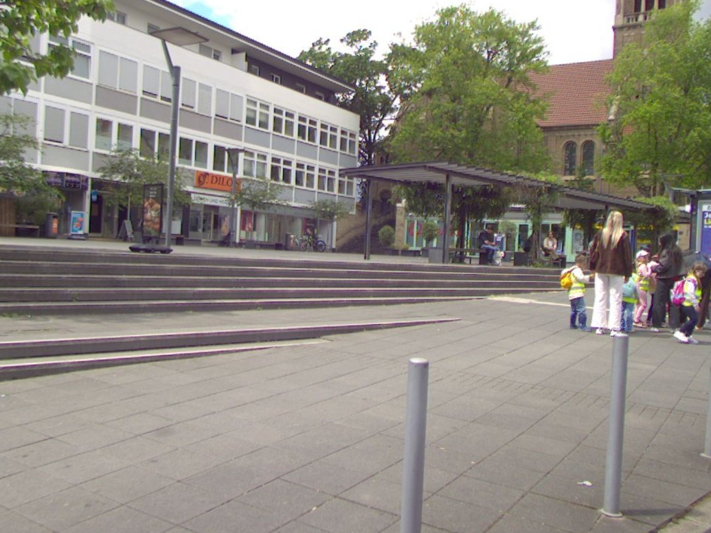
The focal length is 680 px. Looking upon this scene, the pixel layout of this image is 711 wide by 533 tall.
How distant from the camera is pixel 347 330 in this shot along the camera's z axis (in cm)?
952

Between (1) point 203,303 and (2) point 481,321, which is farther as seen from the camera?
(2) point 481,321

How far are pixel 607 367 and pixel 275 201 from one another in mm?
32939

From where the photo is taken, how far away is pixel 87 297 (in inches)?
351

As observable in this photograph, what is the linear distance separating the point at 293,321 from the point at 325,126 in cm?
4696

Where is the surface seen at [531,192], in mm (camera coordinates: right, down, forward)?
(5437, -2223, 21840)

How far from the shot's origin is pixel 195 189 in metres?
40.3

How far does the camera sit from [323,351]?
791 centimetres

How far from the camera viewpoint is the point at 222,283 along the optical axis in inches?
430

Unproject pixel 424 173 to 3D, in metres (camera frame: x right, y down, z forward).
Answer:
(2.04, -2.68, 20.56)

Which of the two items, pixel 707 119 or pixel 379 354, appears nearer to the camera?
pixel 379 354

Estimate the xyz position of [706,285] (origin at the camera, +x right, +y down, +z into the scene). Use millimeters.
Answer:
(5098, 263, 10513)

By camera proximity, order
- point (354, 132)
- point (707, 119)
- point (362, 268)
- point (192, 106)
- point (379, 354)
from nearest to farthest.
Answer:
1. point (379, 354)
2. point (362, 268)
3. point (192, 106)
4. point (707, 119)
5. point (354, 132)

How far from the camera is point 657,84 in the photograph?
4686 cm

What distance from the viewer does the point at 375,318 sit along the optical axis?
33.5 feet

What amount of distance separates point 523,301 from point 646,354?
5.31 m

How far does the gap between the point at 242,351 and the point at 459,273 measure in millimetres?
9466

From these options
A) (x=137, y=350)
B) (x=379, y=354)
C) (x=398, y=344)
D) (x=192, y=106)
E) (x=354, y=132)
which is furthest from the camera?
(x=354, y=132)

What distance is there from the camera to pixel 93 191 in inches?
1320

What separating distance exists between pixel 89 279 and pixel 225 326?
250 cm

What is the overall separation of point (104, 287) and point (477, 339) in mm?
5098

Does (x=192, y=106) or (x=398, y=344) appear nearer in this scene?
(x=398, y=344)

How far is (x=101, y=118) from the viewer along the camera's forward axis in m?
35.5
